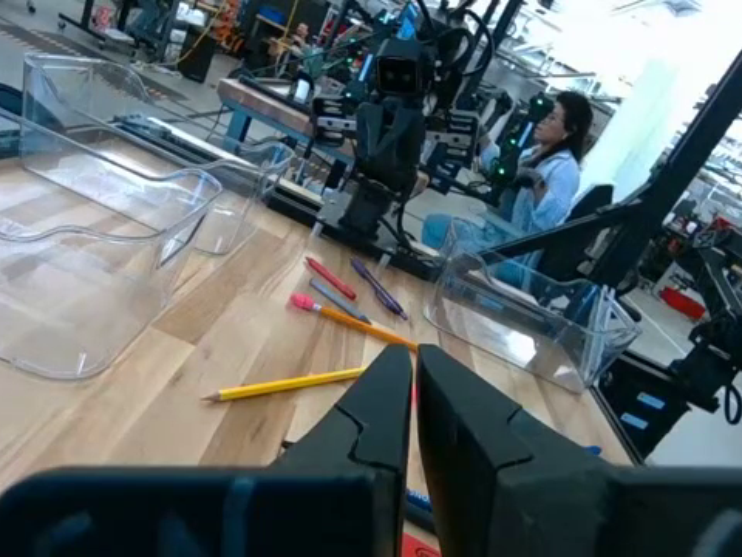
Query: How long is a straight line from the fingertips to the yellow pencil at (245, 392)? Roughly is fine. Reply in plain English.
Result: The yellow pencil at (245, 392) lies roughly 0.27m from the fingertips.
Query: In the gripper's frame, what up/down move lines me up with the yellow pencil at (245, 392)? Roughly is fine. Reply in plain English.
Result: The TCP, moving up or down in the tool frame to center on the yellow pencil at (245, 392), needs to go 0.14m down.
